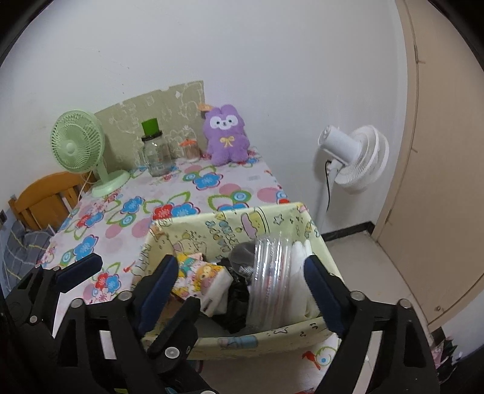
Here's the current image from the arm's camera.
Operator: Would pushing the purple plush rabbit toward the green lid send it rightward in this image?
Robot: no
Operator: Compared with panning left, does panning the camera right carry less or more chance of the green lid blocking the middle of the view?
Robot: less
